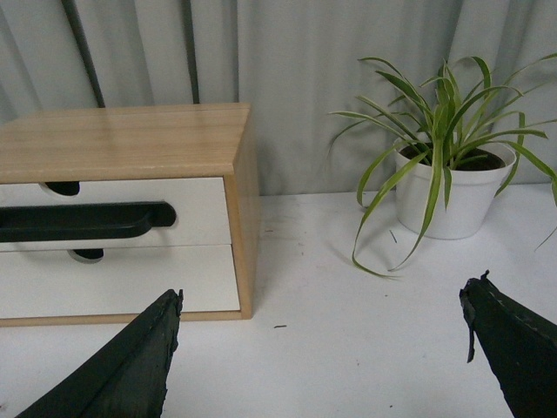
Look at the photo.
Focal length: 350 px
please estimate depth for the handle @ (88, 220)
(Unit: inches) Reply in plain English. The estimated depth of the handle @ (88, 220) from the camera is 13.1in.
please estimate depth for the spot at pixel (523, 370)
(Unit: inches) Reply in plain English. The estimated depth of the spot at pixel (523, 370) from the camera is 3.0in.
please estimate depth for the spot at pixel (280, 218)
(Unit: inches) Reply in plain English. The estimated depth of the spot at pixel (280, 218) from the camera is 26.2in.
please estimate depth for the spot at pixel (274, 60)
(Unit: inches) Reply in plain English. The estimated depth of the spot at pixel (274, 60) from the camera is 22.7in.
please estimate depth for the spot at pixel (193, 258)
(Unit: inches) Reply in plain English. The estimated depth of the spot at pixel (193, 258) from the camera is 15.3in.
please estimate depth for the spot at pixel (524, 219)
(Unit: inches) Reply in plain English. The estimated depth of the spot at pixel (524, 219) from the camera is 24.7in.
